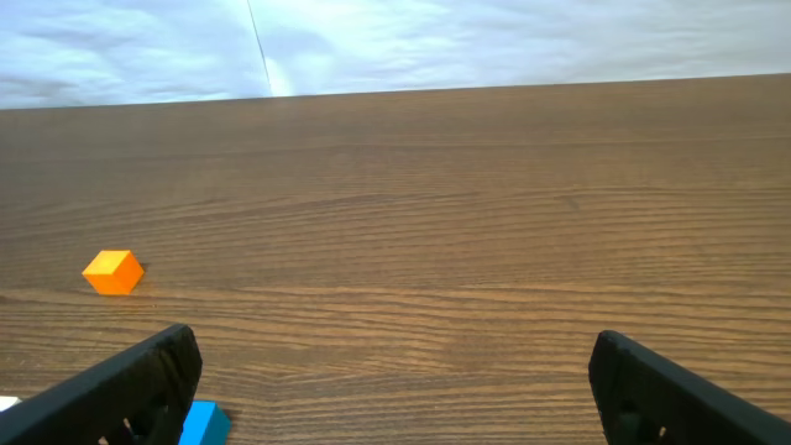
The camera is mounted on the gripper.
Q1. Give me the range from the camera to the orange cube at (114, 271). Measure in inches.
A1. 12.6 inches

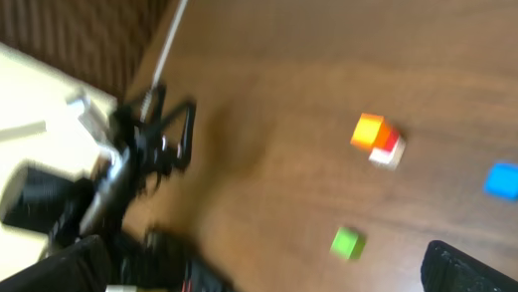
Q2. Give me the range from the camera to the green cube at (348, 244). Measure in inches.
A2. 14.7 inches

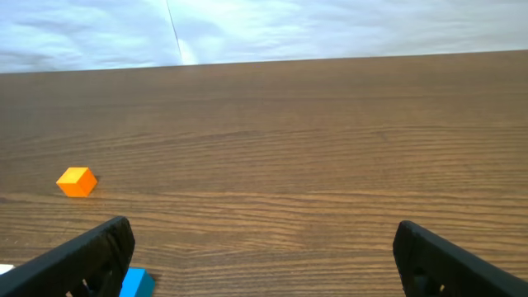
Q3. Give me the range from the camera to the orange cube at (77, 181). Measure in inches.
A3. 12.6 inches

